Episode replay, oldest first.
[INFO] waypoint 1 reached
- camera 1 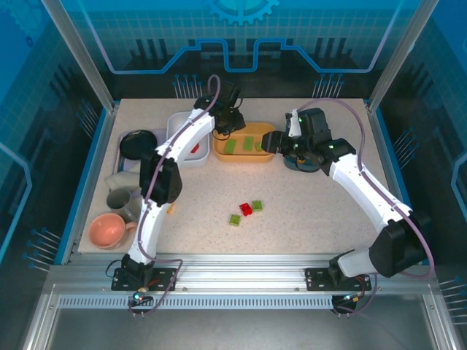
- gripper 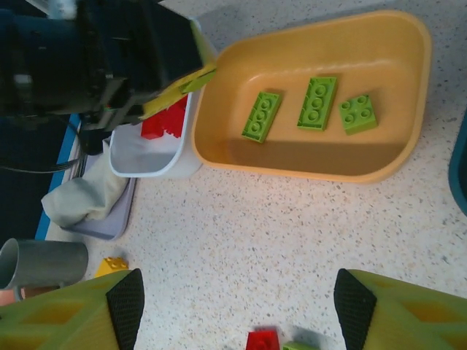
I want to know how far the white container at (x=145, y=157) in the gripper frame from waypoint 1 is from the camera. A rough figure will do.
49cm
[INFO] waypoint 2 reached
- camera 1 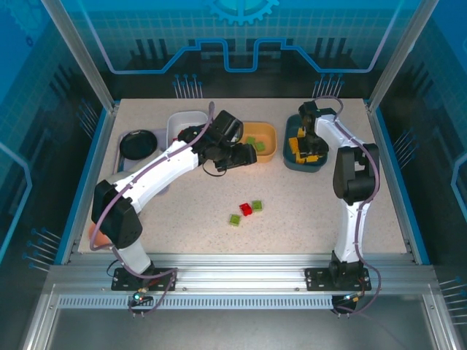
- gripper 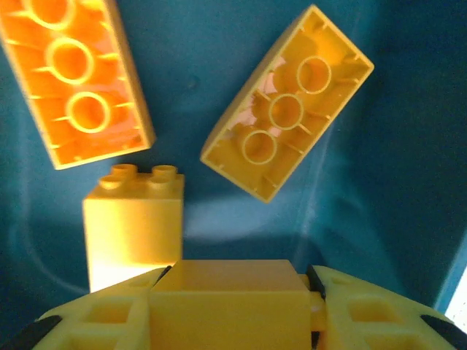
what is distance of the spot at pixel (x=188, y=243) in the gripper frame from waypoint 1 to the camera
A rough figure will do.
40cm
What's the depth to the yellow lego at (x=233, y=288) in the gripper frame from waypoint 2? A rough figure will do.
6cm
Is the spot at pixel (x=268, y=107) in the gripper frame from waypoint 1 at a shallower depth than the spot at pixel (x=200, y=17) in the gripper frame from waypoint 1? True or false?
true
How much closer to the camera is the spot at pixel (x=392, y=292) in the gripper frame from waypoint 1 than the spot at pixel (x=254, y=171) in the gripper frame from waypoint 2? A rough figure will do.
4cm
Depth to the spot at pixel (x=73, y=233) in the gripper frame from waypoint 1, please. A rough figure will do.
57cm
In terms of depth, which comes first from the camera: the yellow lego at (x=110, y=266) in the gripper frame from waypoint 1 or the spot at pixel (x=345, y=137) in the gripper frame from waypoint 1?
the spot at pixel (x=345, y=137) in the gripper frame from waypoint 1
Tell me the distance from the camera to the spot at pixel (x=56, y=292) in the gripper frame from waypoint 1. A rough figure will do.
7cm
